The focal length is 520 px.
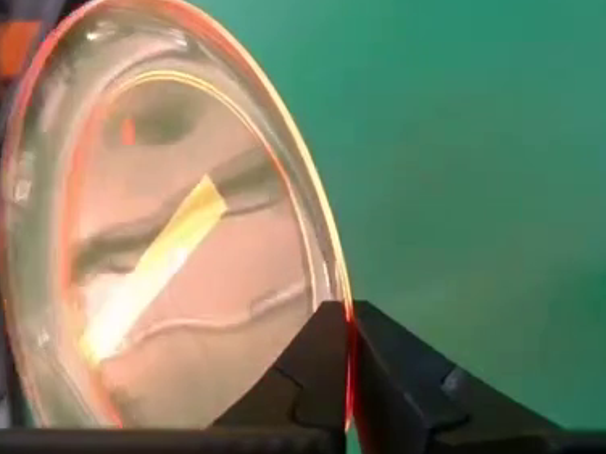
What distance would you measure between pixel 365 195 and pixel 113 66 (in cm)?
9.1

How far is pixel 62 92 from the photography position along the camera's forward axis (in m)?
0.17

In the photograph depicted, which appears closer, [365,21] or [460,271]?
[460,271]

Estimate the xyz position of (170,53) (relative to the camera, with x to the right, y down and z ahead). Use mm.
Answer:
(-39, -51, 153)

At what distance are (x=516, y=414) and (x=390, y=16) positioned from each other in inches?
5.39

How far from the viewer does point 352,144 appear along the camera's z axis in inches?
7.13

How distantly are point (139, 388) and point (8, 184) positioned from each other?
0.09m

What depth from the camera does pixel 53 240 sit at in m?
0.19

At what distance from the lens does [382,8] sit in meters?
0.17

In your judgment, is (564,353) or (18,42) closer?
(564,353)

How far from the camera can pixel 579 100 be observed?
4.88 inches

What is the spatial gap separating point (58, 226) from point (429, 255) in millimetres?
129

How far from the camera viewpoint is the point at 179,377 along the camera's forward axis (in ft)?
0.52

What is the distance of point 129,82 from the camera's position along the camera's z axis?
164 millimetres

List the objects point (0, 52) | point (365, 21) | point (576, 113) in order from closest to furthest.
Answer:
point (576, 113) → point (365, 21) → point (0, 52)

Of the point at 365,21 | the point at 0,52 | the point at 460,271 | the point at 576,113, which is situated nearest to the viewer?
the point at 576,113

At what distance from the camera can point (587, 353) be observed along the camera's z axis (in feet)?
0.41

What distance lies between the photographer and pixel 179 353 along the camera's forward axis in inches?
6.29

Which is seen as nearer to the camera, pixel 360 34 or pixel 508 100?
pixel 508 100

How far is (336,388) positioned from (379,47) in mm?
131

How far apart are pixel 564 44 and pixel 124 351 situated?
15.6cm

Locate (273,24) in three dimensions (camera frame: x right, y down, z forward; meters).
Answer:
(-0.012, -0.082, 0.212)

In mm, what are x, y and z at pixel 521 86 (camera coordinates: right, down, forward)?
(56, -36, 135)
